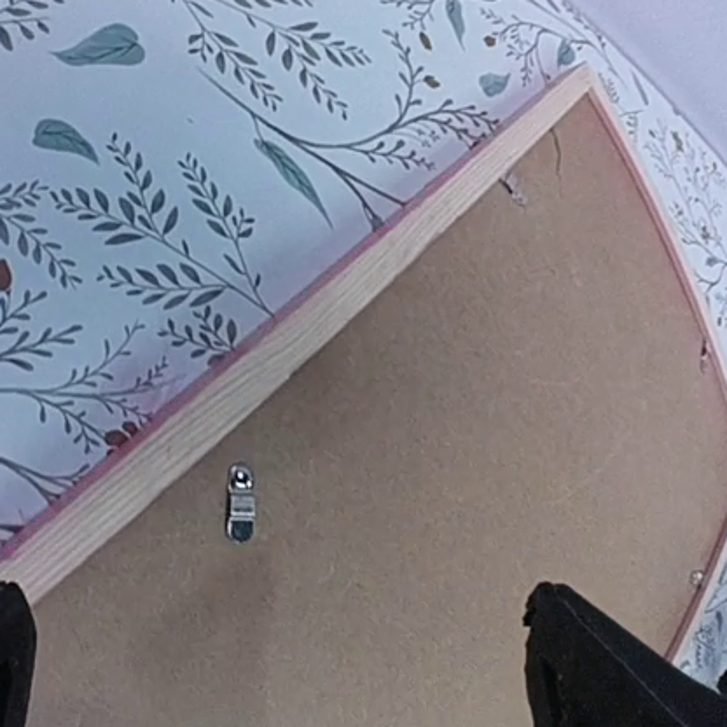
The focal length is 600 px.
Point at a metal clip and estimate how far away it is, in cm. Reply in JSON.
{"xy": [240, 477], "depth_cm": 17.4}
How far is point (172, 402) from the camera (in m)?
0.181
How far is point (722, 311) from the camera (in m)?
0.375
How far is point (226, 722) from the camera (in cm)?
16.0
